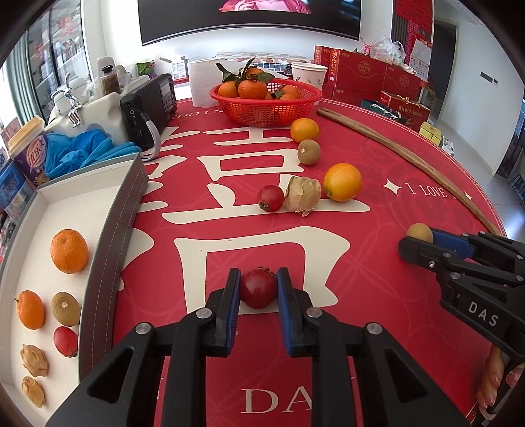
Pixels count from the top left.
(1) Suppose you skip the paper cup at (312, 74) except when it is farther from the camera than the small red fruit at (270, 197). Do you skip the paper cup?
Solution: no
(2) Is it true that the paper cup is closer to the camera than the small red fruit at (270, 197)?
Solution: no
(3) If the items were listed from top to bottom as they appear in the image, would the small red fruit at (270, 197) come before the paper cup?
Solution: no
